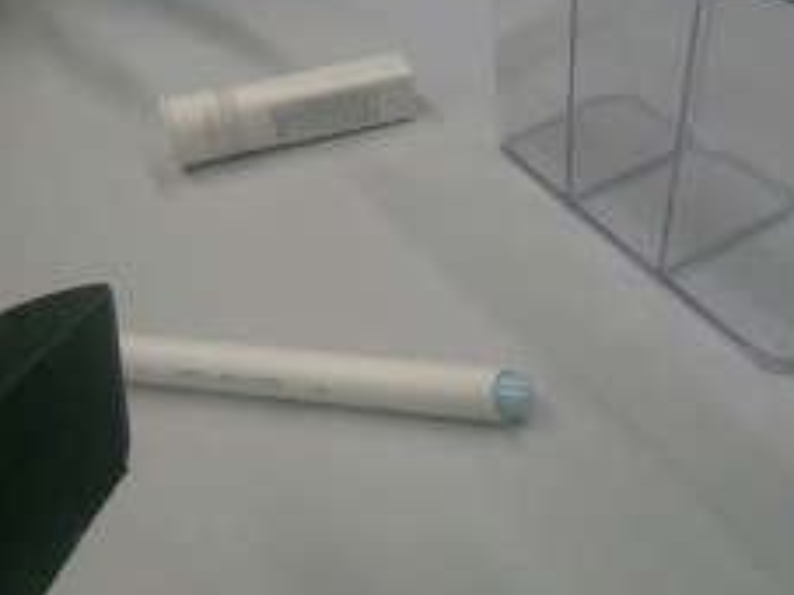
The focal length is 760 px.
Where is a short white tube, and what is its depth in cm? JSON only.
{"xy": [292, 110], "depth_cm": 26.8}
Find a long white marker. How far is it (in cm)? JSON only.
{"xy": [334, 376], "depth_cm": 18.1}
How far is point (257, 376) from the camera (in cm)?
18.5
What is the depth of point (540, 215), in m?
0.234
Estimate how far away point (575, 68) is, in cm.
20.2
